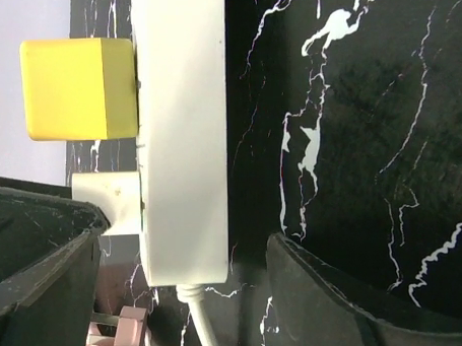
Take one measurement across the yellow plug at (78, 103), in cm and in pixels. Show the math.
Actual span ≈ 4.0 cm
Endpoints: (76, 39), (80, 140)
Span in the image = √((80 - 76)² + (140 - 39)²) = 101 px
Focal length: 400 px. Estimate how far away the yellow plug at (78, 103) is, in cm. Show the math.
Distance from the camera = focal length · actual span / span in the image = 400 · 4.0 / 101 = 15.8 cm
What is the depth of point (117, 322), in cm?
25.3
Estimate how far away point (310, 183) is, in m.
0.135
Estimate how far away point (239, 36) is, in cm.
16.3
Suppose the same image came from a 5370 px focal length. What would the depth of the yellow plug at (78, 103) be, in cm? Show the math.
Distance from the camera = focal length · actual span / span in the image = 5370 · 4.0 / 101 = 212.7 cm
